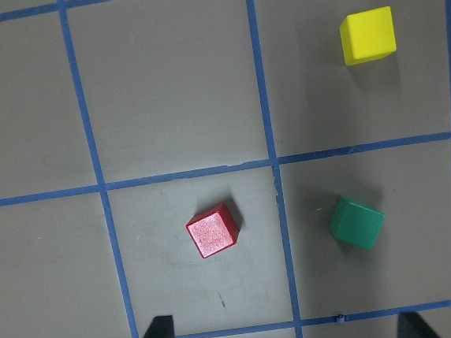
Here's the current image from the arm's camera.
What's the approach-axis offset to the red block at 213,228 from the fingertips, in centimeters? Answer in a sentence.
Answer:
Measured along the approach axis, the fingertips are short of the red block at 213,228 by 30.0 cm.
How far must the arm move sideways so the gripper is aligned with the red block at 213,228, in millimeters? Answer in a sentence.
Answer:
The TCP must translate sideways to align with the red block at 213,228, by 65 mm left.
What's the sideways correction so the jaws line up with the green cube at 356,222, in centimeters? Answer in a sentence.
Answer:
The off-center distance of the green cube at 356,222 from the gripper centerline is 11.6 cm right.
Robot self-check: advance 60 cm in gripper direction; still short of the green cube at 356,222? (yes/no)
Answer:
no
